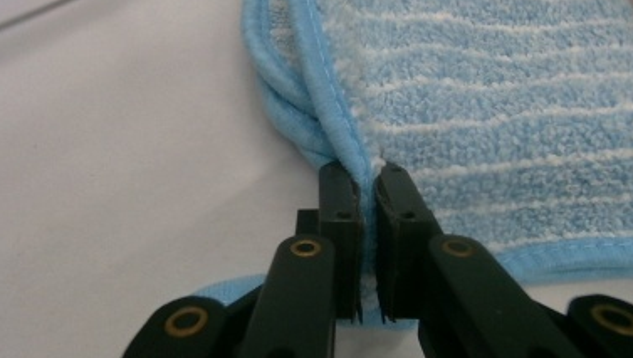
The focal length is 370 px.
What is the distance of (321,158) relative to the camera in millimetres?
101

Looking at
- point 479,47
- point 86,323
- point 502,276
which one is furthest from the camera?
point 479,47

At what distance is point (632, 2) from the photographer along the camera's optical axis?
17.5 cm

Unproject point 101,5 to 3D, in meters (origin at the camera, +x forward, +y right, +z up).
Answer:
(0.137, -0.081, 0.066)

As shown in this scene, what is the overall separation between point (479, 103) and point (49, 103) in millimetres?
137

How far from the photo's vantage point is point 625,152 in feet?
0.33

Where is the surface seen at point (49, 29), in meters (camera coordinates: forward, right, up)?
(0.131, -0.096, 0.054)

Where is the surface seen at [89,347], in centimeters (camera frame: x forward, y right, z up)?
(9.6, -5.9, -4.4)

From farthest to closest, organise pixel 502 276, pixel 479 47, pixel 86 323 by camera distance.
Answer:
pixel 479 47
pixel 86 323
pixel 502 276

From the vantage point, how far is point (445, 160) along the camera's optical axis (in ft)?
0.32

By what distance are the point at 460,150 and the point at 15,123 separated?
0.448ft

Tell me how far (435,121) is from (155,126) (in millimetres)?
89

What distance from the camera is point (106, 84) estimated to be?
4.91 inches

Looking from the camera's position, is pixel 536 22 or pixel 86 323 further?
pixel 536 22

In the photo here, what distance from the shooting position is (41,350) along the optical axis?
0.10 m

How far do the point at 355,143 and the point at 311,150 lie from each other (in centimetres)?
1.5

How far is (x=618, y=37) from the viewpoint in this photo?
0.12 m

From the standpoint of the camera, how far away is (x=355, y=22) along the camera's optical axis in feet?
0.38

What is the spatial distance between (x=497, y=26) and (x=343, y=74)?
0.07 m

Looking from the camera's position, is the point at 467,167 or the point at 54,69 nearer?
the point at 467,167

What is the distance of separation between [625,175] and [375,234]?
7.5 cm

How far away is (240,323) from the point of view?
6.3cm
